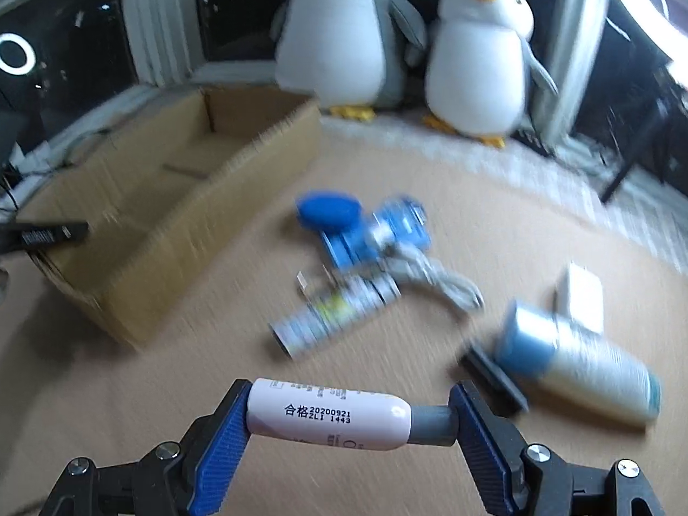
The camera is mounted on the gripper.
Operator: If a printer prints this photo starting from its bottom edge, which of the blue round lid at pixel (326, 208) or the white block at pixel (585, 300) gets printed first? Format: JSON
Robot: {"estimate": "the white block"}
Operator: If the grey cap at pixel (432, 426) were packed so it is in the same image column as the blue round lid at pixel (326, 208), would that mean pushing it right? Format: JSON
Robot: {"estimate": "no"}
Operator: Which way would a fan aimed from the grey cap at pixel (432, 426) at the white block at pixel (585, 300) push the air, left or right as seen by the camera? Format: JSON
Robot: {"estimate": "right"}
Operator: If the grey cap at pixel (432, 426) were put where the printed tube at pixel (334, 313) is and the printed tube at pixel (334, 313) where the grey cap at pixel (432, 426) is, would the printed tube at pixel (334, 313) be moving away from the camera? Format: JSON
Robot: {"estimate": "no"}
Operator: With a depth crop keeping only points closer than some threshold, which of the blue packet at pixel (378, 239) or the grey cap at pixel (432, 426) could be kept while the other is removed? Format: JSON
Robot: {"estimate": "the grey cap"}
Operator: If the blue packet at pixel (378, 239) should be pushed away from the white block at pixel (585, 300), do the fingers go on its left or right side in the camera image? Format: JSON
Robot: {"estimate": "right"}
